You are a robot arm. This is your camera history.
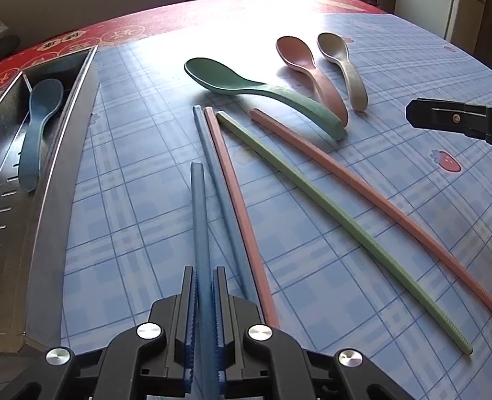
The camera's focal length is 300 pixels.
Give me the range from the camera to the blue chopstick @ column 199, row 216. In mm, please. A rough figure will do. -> 154 millimeters.
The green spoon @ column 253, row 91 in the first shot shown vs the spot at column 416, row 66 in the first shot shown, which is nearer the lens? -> The green spoon @ column 253, row 91 in the first shot shown.
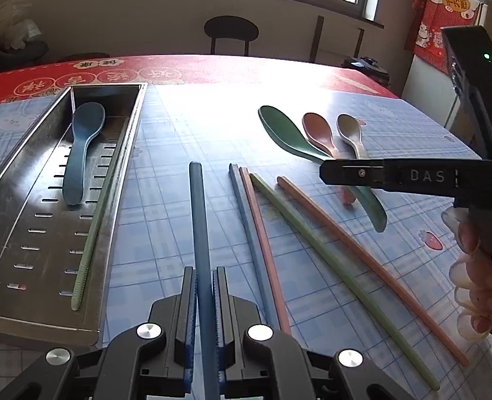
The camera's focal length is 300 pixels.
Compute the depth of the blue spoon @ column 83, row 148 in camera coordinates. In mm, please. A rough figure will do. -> 218 millimeters.
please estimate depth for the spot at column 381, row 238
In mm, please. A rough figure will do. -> 232 millimeters.
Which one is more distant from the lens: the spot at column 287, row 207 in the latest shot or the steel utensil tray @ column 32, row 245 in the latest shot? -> The spot at column 287, row 207 in the latest shot.
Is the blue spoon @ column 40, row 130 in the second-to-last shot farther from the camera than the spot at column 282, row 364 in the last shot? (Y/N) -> Y.
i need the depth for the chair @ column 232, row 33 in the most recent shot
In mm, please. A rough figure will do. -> 1178 millimeters.
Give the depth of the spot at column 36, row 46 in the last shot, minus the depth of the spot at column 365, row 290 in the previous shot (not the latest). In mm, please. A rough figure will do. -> 632 millimeters.
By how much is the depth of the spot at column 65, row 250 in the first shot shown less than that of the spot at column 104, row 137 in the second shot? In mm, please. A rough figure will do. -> 133 millimeters.
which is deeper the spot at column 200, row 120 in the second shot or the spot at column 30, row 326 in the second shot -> The spot at column 200, row 120 in the second shot.
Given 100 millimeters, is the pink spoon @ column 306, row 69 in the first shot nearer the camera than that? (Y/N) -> N.
